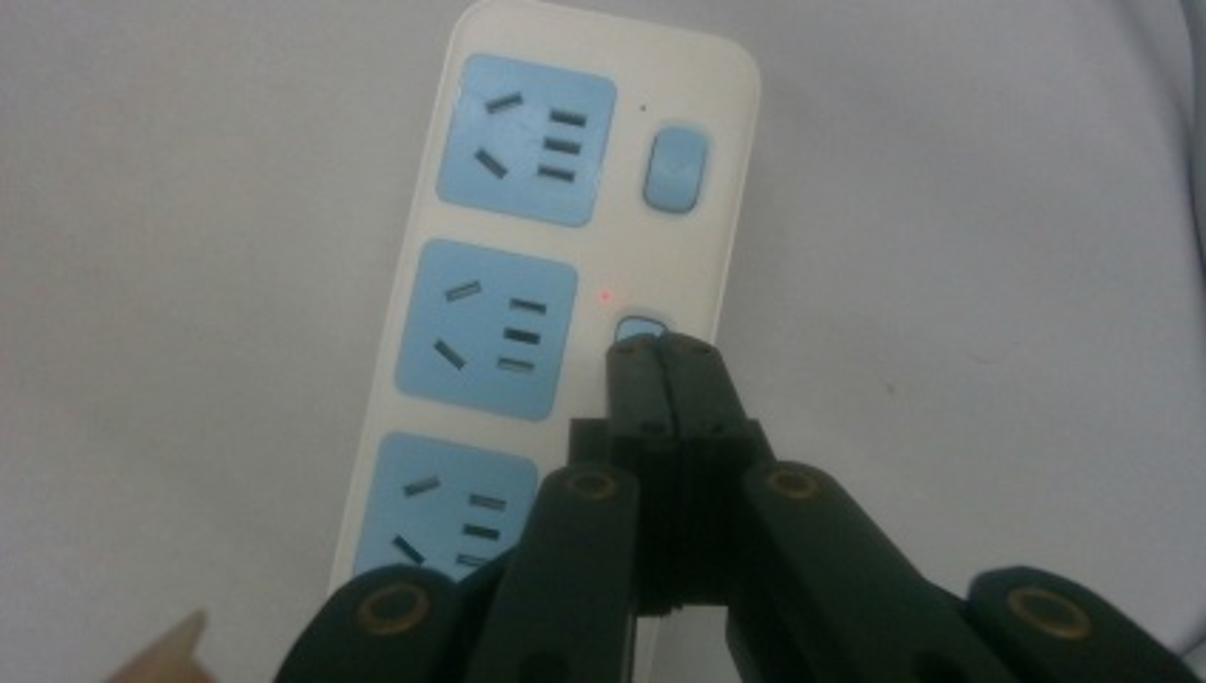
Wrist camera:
Question: How long is it, the small blue switch seen at (681, 143)? A rough figure will do. Tell me briefly.
Answer: My estimate is 2 centimeters.

Question: how far away is the white power strip seen at (567, 246) from the small blue switch seen at (681, 143)
A rough figure will do. Tell me briefly.
Answer: It's about 3 centimeters.

Question: How far does the camera sit from the white power strip seen at (567, 246)? A rough figure will do. Tell me briefly.
Answer: Approximately 13 centimeters.

